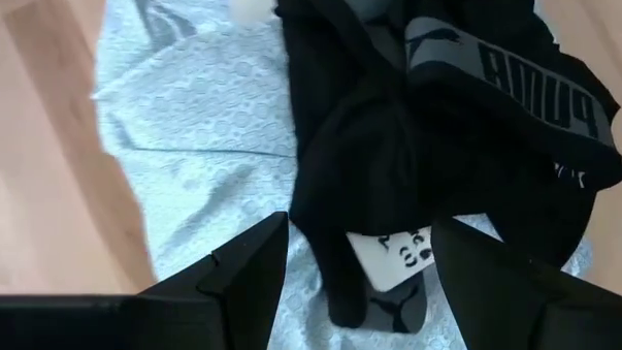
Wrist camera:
Query: The light blue patterned cloth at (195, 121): how far in front of the fingers, along the direction the hand points in cm? No need to be exact. Don't use digits.
Result: Six centimetres.
Query: The black garment at (437, 132): how far in front of the fingers, along the direction the hand points in cm? No need to be exact. Don't use digits.
Result: Four centimetres.
Query: For alignment with the black garment at (437, 132), what lateral step should the arm take in cm? No need to be exact. Don't use digits.
Result: Right by three centimetres.
